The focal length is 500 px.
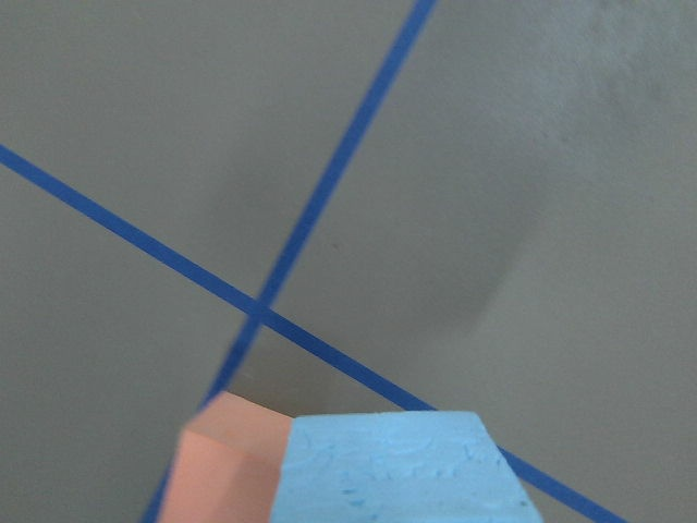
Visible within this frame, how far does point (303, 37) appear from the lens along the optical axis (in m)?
0.259

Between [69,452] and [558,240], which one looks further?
[69,452]

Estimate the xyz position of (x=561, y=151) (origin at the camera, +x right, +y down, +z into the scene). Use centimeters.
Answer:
(10.5, -5.3, 24.8)

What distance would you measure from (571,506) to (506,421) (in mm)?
56

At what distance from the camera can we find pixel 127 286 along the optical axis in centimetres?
28.1

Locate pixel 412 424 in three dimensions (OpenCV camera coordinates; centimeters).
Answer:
(1.9, 4.9, 15.1)

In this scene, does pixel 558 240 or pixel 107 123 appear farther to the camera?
pixel 107 123

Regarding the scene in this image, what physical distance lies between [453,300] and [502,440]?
0.079 meters

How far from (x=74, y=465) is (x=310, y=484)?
241 mm

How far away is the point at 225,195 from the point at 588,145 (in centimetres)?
18.7

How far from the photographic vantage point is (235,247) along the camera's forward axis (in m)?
0.272

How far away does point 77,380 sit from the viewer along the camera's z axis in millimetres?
291

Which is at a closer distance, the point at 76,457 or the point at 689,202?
the point at 689,202

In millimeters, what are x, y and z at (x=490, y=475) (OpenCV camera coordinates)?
(34, 52, 122)

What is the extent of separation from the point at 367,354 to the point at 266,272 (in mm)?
70

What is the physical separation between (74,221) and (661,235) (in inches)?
12.21

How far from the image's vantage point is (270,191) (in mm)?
267

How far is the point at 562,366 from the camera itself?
257 millimetres

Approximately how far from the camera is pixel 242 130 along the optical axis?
0.874 ft

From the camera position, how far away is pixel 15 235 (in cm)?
28.7

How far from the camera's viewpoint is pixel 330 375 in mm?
271
